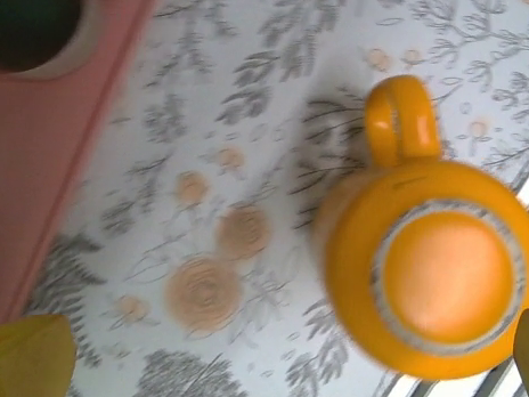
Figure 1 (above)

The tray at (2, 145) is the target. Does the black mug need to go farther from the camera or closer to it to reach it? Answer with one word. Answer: Farther
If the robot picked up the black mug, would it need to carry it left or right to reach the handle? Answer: Right
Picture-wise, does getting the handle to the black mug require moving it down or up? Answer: Up
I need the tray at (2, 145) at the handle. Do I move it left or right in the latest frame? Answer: Right
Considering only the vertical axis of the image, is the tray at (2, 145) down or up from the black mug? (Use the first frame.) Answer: Down
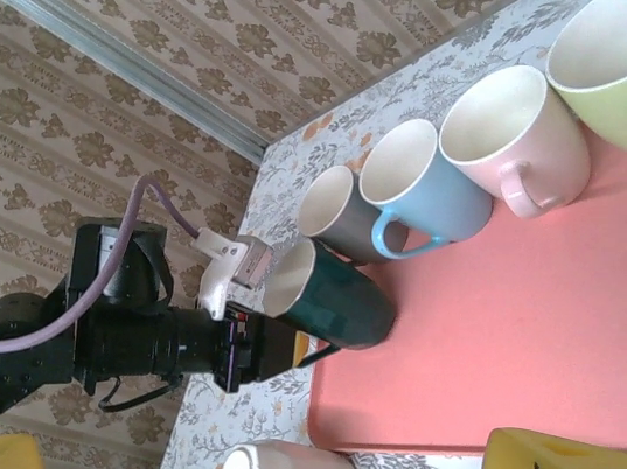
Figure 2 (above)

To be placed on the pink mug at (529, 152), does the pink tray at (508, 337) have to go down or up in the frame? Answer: Up
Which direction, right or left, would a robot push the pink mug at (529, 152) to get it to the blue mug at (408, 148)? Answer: Left
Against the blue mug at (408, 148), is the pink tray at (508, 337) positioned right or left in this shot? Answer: Right
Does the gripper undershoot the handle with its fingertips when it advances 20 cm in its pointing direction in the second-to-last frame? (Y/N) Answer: N
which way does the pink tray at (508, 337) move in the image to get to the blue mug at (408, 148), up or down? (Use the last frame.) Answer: Up
